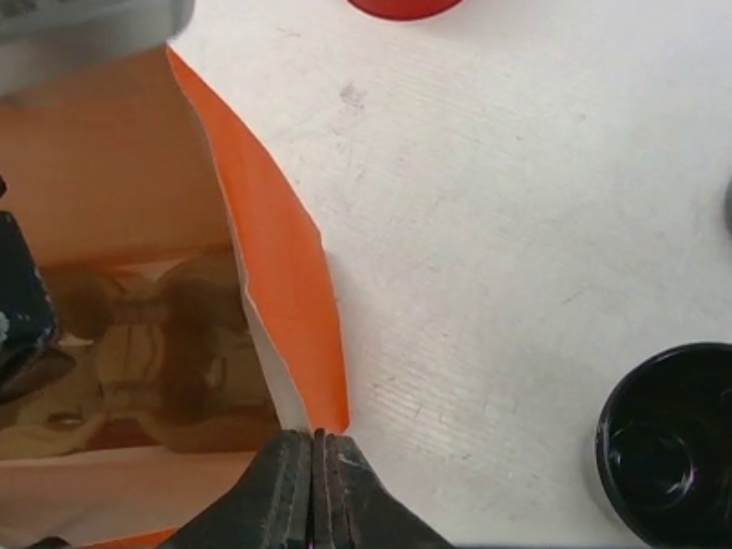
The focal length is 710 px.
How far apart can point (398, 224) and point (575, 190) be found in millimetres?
105

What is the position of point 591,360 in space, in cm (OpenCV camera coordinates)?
(12.3, 4.8, 39.7)

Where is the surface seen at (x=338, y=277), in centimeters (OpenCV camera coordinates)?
(-1.6, 0.2, 42.2)

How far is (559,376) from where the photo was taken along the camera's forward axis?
39.6 cm

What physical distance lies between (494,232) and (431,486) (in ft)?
0.495

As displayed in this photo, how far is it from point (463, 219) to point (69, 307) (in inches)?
9.11

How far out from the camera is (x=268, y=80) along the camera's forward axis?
18.49 inches

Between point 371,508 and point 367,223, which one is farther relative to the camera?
point 367,223

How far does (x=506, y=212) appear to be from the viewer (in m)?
0.428

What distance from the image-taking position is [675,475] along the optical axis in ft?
1.187

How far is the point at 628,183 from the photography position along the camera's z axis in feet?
1.402

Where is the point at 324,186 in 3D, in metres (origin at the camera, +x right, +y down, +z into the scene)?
(-0.026, -0.053, 0.443)

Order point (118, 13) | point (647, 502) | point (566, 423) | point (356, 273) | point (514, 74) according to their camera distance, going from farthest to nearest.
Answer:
1. point (514, 74)
2. point (356, 273)
3. point (566, 423)
4. point (647, 502)
5. point (118, 13)

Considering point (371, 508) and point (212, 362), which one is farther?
point (212, 362)

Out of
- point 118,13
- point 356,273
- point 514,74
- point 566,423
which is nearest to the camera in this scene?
point 118,13

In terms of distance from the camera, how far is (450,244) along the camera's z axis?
1.393 feet

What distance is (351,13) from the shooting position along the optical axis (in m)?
0.480

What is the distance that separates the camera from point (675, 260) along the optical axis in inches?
16.17

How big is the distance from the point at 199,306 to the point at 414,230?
13.5cm

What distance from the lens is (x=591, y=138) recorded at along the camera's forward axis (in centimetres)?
43.8

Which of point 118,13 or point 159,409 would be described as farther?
point 159,409

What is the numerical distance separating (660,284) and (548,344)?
7.1 centimetres

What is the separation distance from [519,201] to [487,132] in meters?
0.049
